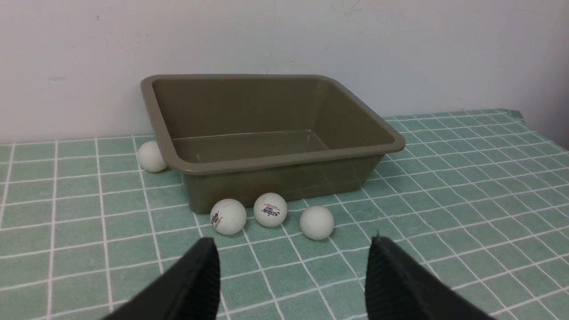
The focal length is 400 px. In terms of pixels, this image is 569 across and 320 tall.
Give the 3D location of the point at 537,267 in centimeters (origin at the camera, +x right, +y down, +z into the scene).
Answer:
(31.0, 12.7, 49.8)

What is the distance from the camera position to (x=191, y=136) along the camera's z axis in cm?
60.2

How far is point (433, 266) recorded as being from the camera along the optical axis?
0.470 metres

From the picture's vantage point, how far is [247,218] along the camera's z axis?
0.482 metres

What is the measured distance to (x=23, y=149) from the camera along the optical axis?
0.519 meters

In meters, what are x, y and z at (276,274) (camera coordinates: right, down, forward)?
(-0.010, 0.114, 0.420)

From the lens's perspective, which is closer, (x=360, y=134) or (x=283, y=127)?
(x=360, y=134)

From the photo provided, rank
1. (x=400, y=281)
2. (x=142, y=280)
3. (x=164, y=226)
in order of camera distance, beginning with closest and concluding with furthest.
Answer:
(x=400, y=281) → (x=142, y=280) → (x=164, y=226)

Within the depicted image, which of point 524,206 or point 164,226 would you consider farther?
point 524,206

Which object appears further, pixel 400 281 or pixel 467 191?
pixel 467 191

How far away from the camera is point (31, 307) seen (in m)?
0.345

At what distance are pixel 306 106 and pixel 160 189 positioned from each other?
0.926 feet

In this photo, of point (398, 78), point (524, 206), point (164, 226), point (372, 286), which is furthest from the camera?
point (398, 78)

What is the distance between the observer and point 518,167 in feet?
2.323

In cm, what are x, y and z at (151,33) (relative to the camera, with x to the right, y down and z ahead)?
(-17.6, -17.2, 52.4)

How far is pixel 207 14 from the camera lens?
1.770ft

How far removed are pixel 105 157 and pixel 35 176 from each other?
0.083 m

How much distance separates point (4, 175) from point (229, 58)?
0.322 meters

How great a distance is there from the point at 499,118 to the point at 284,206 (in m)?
0.651

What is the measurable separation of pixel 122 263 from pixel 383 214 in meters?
0.322

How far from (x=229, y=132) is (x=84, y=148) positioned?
20.3cm

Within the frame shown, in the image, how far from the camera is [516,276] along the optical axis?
480mm

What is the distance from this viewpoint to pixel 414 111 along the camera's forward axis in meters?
0.821
